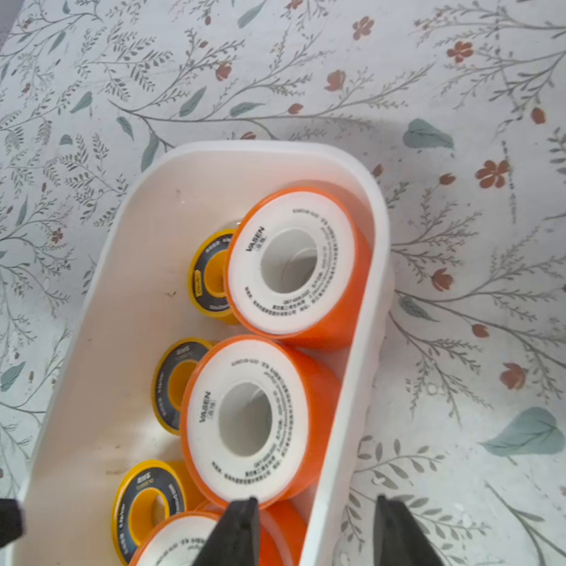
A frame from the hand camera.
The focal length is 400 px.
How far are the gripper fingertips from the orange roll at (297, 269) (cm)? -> Something like 12.5 centimetres.
